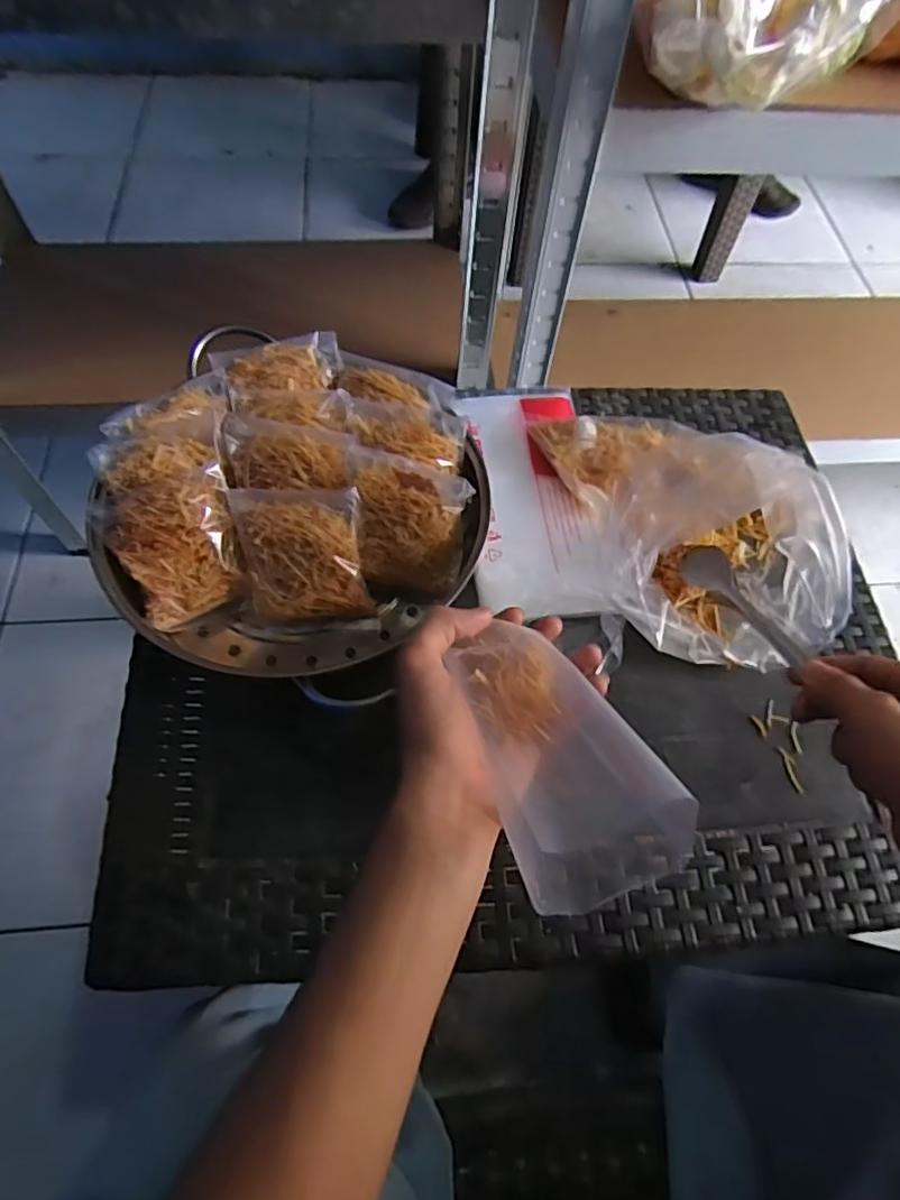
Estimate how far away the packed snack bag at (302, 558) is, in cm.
44.4
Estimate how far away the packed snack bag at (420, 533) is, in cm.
44.5
